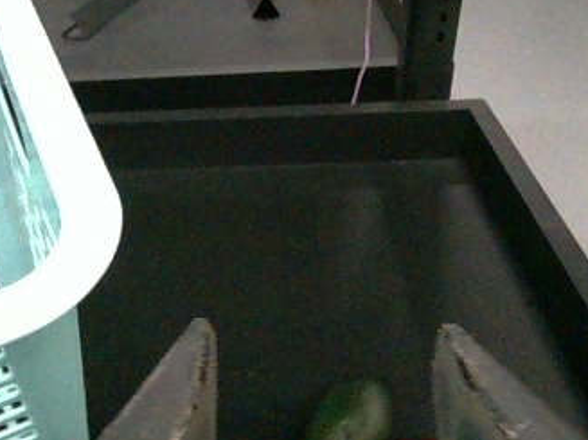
point-to-point distance the dark green fruit at (347, 435)–the surface at (396, 347) (inches) = 6.1
Distance (the surface at (529, 245), the surface at (17, 255)) (inches) = 19.3
farther of the surface at (574, 304) and the dark green fruit at (347, 435) = surface at (574, 304)
range the surface at (574, 304) to the surface at (448, 257) (inches) = 6.1
the surface at (407, 394) z-depth (inches) = 23.8
closest to lens, the surface at (396, 347) or the surface at (17, 255) = surface at (17, 255)
the surface at (448, 257) distance from viewpoint (inches) = 29.6
